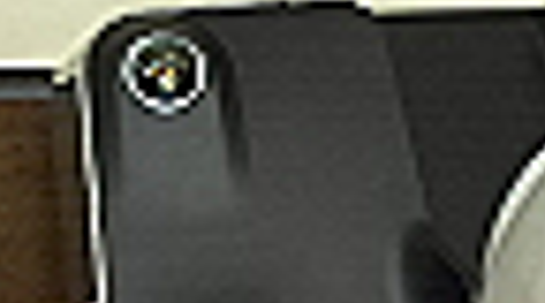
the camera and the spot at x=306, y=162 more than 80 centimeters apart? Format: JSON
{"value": false}
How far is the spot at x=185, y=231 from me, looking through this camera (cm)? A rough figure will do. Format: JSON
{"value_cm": 45}
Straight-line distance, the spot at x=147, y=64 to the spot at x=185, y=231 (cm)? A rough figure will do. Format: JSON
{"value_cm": 11}
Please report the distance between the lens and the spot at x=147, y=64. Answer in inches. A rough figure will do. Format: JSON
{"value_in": 19}
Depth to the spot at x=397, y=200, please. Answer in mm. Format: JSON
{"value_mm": 484}
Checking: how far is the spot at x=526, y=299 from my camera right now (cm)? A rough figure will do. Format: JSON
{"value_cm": 14}
